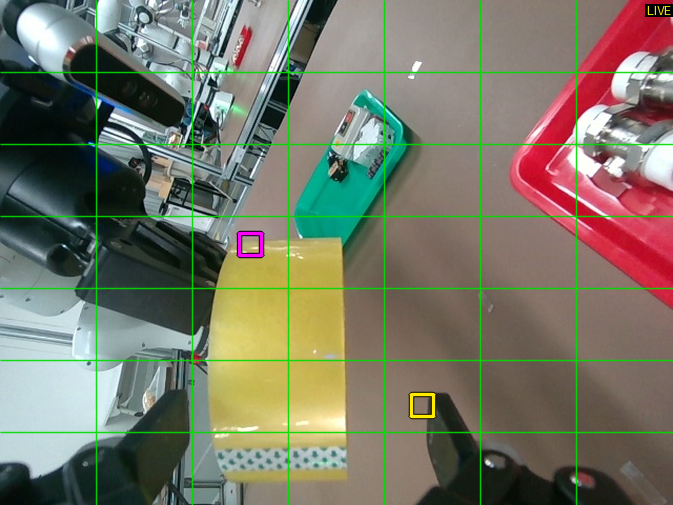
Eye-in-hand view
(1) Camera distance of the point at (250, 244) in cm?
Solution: 18.2
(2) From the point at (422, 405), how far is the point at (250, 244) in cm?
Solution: 40.0
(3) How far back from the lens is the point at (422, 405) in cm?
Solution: 50.3
